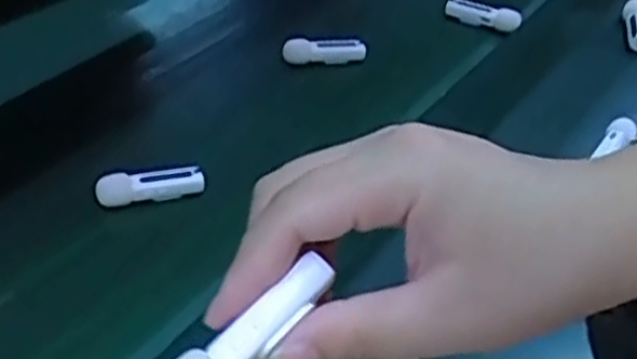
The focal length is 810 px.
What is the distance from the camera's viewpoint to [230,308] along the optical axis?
24.8 centimetres

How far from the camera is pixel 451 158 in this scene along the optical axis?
238 mm

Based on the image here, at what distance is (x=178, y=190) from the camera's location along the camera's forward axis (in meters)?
0.51

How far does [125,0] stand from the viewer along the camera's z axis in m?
0.86

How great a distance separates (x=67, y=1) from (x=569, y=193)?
2.384ft

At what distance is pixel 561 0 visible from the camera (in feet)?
2.32

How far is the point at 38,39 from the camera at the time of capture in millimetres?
887

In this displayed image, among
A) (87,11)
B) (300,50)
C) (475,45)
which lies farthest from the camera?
(87,11)

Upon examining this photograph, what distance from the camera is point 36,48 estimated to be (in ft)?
2.93

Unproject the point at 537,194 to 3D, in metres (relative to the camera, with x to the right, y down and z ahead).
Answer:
(0.067, 0.004, 0.252)

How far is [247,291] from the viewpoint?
0.24 m

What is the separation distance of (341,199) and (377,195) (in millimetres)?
10

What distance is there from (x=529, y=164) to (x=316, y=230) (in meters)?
0.07

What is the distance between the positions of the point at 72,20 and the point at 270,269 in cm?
71.0

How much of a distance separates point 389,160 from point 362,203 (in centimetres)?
1.5

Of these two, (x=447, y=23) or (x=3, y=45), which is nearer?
(x=447, y=23)

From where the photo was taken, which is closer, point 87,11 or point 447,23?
point 447,23

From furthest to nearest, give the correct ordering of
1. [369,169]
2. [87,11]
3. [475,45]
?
[87,11] > [475,45] > [369,169]

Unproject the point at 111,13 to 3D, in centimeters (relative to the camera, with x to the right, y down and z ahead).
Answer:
(-22.2, -17.8, 87.0)

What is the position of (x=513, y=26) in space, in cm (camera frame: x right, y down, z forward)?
(16.8, -13.2, 70.4)

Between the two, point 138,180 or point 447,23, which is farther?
point 447,23

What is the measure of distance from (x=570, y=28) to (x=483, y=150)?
0.49 metres

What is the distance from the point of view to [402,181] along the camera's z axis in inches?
9.18
